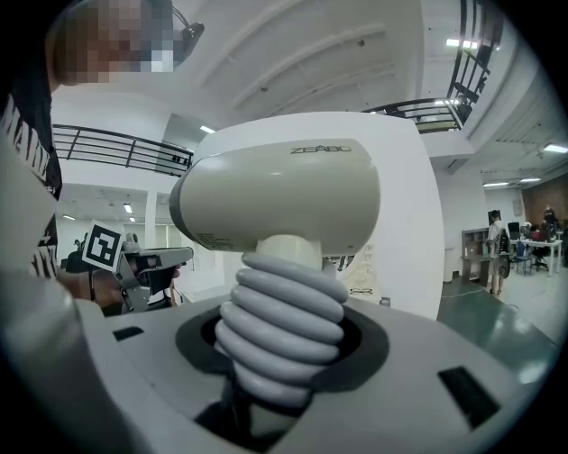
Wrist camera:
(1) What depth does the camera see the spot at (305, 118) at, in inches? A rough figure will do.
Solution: around 44 inches
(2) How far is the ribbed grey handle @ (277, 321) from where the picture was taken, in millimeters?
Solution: around 57 millimeters
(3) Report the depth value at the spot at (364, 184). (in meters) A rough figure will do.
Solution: around 0.07 meters
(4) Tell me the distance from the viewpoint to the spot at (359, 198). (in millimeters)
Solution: around 73 millimeters
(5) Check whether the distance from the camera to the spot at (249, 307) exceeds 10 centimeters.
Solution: no
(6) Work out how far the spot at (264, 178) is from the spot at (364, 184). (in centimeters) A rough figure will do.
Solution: around 6 centimeters
